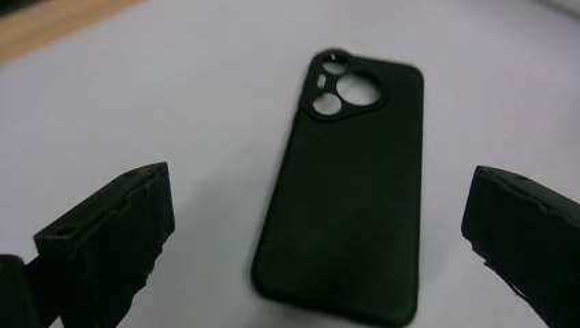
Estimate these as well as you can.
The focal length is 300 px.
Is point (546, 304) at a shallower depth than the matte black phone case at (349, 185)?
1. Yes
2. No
1

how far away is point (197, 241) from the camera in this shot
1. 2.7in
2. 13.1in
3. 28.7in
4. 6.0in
4

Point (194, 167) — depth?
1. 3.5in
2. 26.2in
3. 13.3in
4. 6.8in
4

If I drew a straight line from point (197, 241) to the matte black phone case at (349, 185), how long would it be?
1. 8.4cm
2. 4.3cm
1

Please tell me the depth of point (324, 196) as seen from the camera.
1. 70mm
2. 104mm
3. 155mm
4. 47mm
3

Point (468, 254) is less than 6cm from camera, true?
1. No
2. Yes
1

